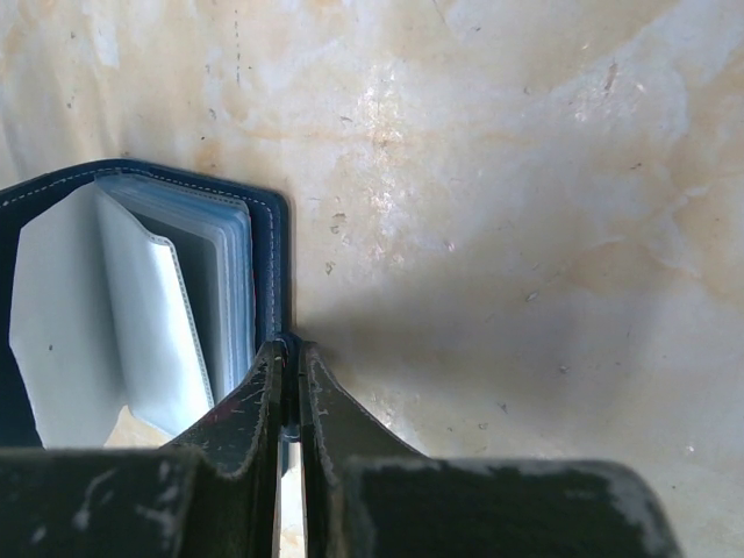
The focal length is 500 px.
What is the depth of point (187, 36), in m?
0.139
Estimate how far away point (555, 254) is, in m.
0.098
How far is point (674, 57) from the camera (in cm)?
7.7
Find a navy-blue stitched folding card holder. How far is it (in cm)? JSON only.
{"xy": [84, 295], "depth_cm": 16.4}
